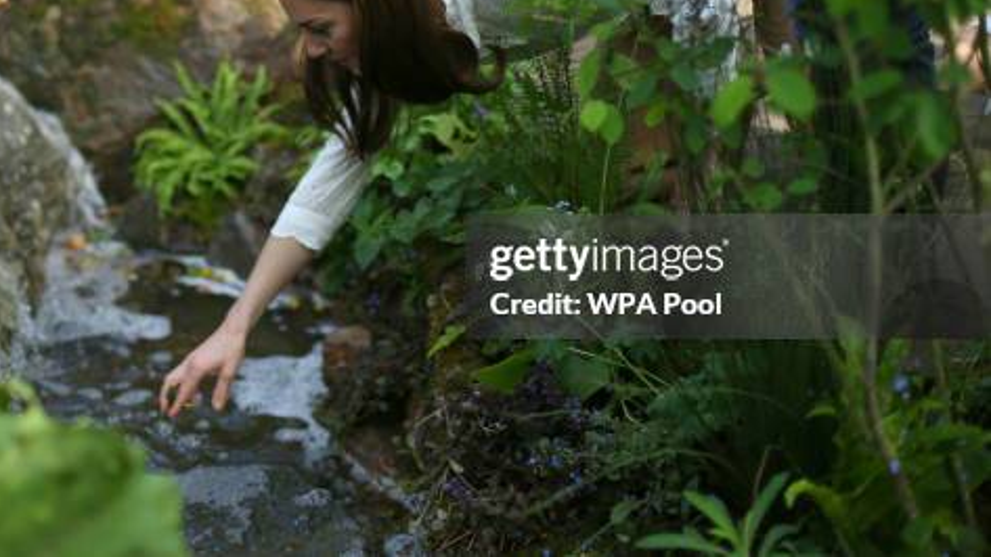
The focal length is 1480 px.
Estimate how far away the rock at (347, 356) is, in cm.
437.1
